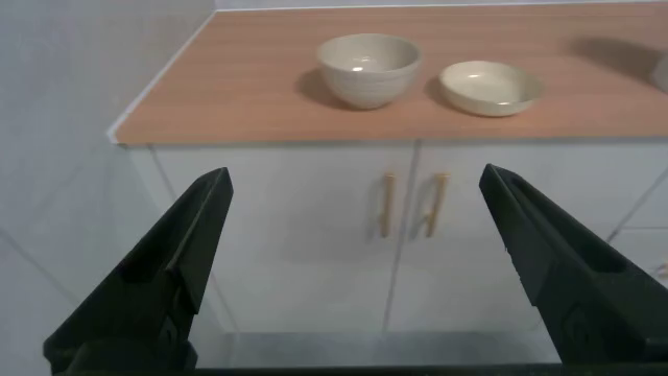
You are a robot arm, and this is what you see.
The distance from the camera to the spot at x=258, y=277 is 73.1 cm.
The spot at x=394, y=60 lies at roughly 54.2 cm from the camera.
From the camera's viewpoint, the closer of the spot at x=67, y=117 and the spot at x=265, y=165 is the spot at x=67, y=117.
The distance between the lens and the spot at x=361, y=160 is 49.5 cm.
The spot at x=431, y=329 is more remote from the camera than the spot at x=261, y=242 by 29.6 cm.
